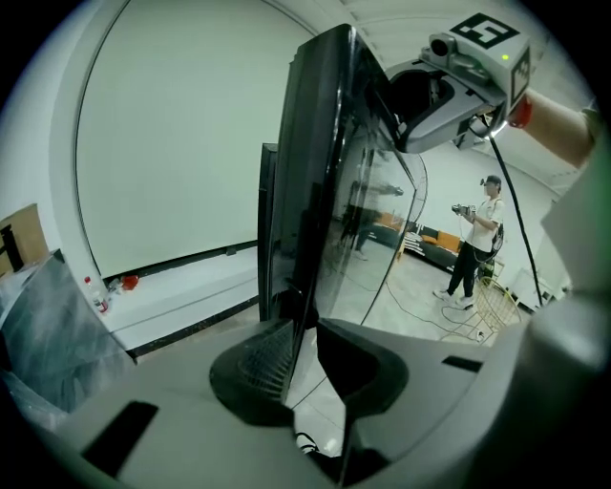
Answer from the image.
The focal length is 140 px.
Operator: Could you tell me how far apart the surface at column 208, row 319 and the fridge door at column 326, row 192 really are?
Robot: I get 117.5 cm.
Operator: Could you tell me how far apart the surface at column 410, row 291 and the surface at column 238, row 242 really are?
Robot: I get 209.4 cm.
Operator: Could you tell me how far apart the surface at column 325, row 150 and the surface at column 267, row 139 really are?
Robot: I get 113.1 cm.
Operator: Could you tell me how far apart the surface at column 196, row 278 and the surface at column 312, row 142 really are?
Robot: I get 104.7 cm.
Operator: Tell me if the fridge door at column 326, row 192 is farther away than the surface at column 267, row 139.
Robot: no
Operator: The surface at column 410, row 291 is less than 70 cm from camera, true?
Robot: no
